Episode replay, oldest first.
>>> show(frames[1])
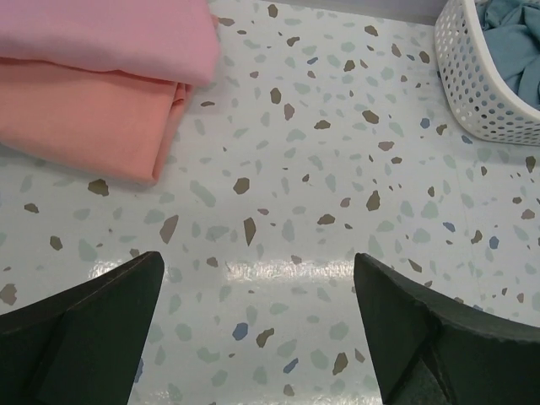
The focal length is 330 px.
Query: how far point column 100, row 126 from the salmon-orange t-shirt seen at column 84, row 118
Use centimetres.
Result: 1.3 centimetres
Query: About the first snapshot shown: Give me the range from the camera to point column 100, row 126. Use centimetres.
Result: 26.7 centimetres
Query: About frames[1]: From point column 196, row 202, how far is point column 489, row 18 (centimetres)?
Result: 44.5 centimetres
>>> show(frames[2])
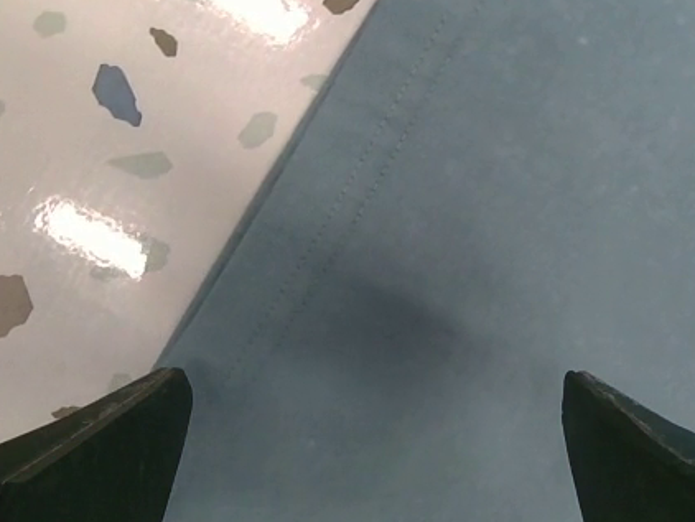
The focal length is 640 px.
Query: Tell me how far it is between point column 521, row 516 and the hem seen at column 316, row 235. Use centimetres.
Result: 10.8 centimetres
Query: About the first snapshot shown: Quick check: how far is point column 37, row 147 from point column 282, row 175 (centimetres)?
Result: 21.2 centimetres
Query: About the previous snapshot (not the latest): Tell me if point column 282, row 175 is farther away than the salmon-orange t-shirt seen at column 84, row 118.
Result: yep
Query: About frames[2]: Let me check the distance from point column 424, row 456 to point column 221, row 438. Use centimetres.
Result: 5.9 centimetres
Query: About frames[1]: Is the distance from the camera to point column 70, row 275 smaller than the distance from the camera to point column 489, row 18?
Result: yep
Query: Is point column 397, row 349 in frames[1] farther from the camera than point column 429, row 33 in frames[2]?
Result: nope
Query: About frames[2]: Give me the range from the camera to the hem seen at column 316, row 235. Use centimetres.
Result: 17.5 centimetres
